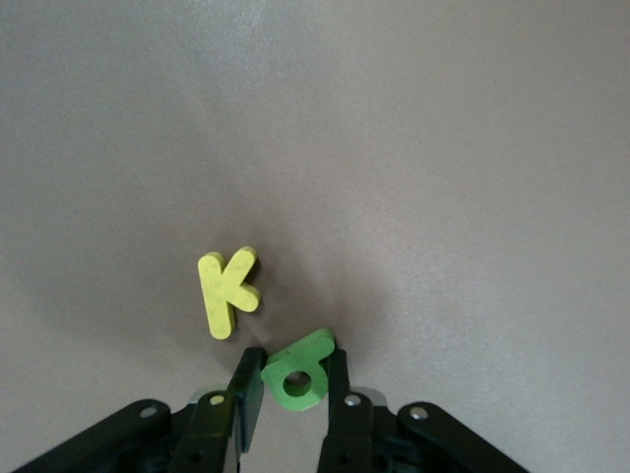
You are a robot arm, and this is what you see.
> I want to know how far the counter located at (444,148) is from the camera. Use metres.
About 0.146 metres.
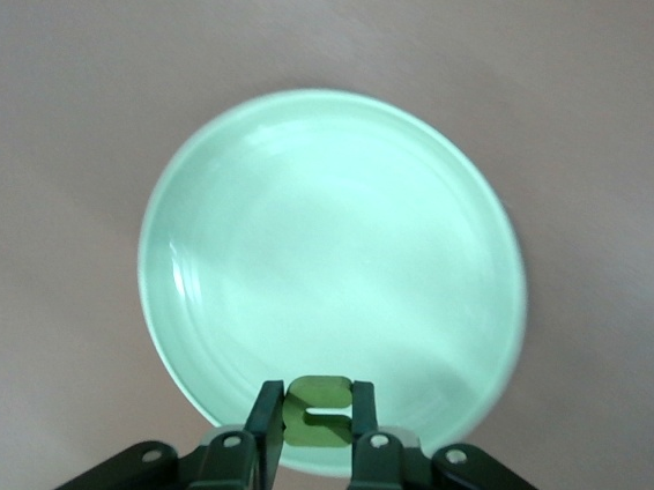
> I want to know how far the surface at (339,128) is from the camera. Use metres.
About 0.222 metres.
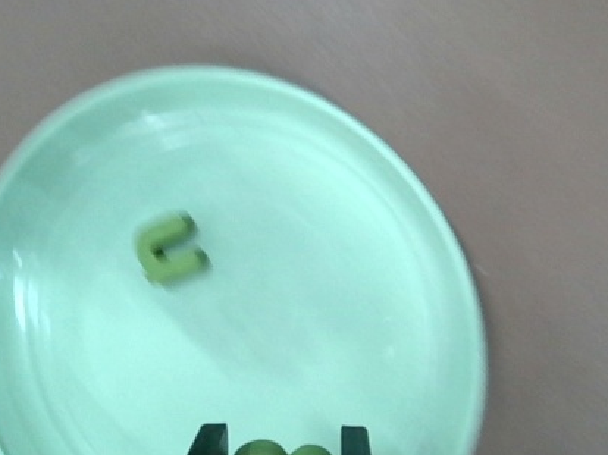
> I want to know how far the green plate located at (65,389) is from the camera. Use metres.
About 0.239 metres.
